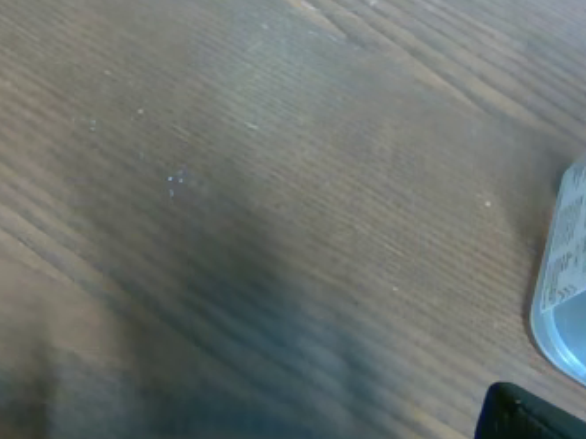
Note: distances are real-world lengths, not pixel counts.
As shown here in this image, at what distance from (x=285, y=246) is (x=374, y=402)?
0.064m

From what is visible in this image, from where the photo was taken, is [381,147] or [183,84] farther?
[381,147]

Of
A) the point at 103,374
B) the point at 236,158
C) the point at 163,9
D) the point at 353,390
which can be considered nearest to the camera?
the point at 103,374

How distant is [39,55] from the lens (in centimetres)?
22.4

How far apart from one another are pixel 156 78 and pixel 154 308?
0.338ft

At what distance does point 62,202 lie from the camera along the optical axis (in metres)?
0.198

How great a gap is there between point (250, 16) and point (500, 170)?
0.139 metres

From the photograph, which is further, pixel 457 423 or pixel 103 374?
pixel 457 423

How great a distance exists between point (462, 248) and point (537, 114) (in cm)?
10.5

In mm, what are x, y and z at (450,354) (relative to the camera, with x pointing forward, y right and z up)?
(229, 57, -51)

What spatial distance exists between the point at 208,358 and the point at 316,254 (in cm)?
6.1

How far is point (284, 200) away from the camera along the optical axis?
9.23 inches

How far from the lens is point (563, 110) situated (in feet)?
1.076

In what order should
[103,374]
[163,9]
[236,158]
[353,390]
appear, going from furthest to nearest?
1. [163,9]
2. [236,158]
3. [353,390]
4. [103,374]

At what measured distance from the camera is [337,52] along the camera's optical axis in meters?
0.288

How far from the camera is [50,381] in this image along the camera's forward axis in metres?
0.169

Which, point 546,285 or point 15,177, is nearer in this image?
point 15,177

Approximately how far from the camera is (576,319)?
226 millimetres

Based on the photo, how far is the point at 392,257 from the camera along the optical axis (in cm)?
24.1

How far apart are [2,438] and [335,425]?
10.7 cm

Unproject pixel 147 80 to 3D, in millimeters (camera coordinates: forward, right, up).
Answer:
(238, -62, 59)

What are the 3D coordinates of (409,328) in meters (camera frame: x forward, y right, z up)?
(0.228, 0.043, -0.041)

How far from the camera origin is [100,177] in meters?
0.208
